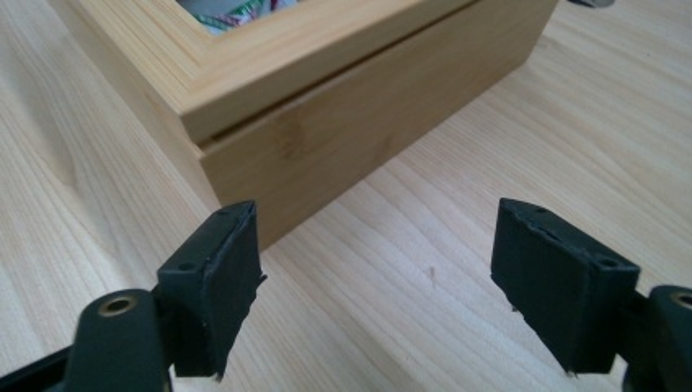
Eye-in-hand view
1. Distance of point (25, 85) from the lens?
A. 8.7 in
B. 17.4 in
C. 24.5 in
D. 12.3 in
A. 8.7 in
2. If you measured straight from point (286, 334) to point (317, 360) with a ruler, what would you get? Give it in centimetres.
1.6 cm.
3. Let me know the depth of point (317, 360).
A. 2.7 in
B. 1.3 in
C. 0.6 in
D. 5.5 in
D. 5.5 in
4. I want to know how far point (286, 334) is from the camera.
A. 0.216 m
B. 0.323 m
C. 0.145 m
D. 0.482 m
C. 0.145 m
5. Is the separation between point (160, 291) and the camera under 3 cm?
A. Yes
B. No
B. No
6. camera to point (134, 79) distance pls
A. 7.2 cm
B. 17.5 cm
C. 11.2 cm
C. 11.2 cm
